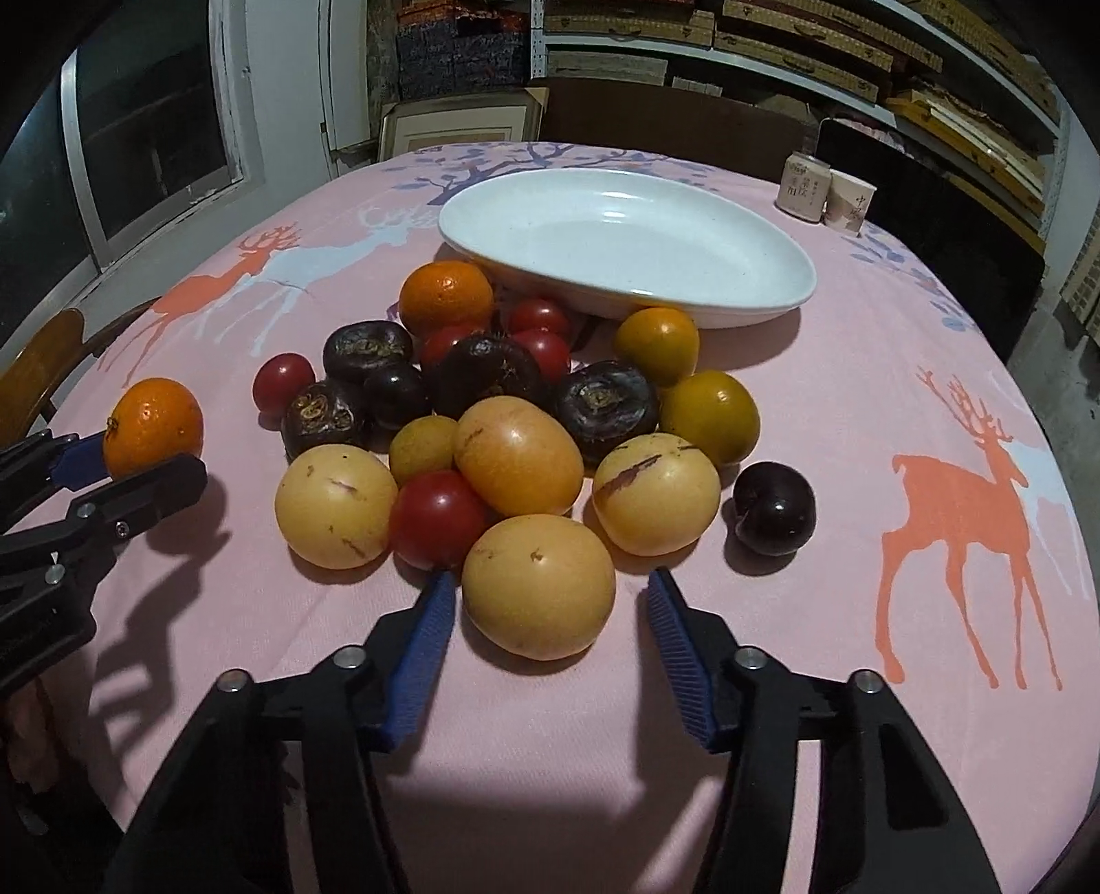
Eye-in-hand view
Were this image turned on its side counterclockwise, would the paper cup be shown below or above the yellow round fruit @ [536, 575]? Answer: above
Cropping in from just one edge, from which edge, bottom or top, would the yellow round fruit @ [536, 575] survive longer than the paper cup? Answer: top
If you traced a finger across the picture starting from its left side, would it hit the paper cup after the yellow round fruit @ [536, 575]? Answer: yes
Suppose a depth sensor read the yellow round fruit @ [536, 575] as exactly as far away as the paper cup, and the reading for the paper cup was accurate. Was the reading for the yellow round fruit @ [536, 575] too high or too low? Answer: too high
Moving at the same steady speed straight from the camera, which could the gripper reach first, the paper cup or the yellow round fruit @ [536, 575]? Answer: the yellow round fruit
